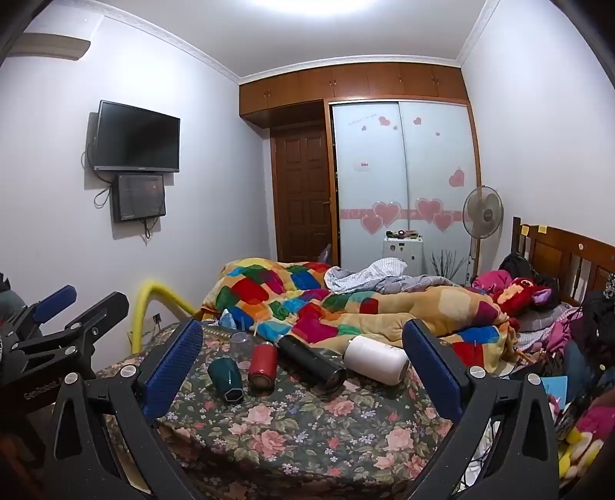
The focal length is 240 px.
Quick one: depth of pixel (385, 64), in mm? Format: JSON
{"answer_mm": 1782}
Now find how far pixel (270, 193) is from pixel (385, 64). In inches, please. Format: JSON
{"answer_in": 87.5}
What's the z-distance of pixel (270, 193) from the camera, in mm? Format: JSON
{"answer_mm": 3163}
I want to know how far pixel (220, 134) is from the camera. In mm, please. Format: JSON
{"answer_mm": 2092}
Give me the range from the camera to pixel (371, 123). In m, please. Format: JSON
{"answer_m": 2.043}
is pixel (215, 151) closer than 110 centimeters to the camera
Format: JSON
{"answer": false}
